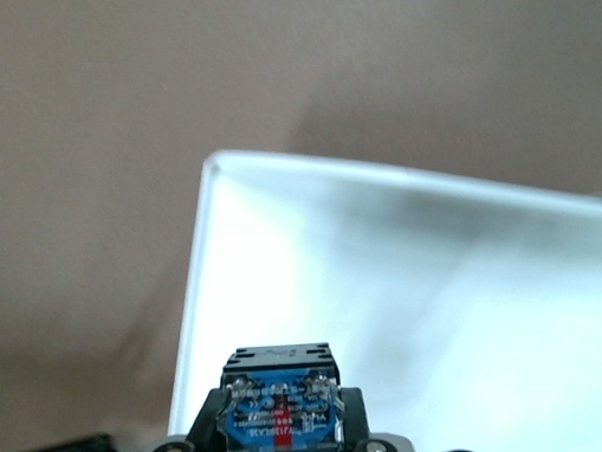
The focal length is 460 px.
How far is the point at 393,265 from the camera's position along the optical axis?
0.285m

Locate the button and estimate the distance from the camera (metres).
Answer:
(280,417), 0.130 metres

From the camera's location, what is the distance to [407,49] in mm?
292

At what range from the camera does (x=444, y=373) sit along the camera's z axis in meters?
0.283

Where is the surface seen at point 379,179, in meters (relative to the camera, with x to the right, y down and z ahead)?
(0.049, -0.029, 0.284)

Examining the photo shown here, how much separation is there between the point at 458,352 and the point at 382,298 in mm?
58

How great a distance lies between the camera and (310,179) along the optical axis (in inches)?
11.27

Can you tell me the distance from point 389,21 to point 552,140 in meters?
0.129

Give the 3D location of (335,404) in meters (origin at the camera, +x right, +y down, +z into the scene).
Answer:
(0.010, 0.052, 0.131)

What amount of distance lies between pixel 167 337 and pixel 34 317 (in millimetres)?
94

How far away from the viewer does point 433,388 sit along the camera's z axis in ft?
0.932

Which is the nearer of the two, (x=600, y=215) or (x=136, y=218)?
(x=600, y=215)

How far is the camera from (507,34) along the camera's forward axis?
0.287 m

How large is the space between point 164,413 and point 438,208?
22.8 cm

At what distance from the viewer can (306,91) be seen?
0.299 m

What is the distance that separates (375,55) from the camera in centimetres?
29.4

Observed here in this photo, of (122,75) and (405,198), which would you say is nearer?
(405,198)
